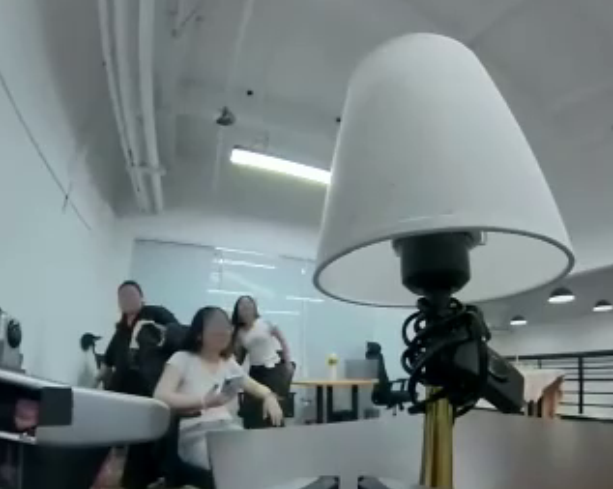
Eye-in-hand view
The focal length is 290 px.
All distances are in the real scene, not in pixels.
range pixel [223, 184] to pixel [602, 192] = 5.43 metres
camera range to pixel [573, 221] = 3.48 metres
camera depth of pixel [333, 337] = 3.93 metres
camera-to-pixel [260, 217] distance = 4.22 metres
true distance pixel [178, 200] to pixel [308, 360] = 2.76 metres
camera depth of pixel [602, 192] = 3.10 metres
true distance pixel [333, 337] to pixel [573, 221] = 4.13 metres
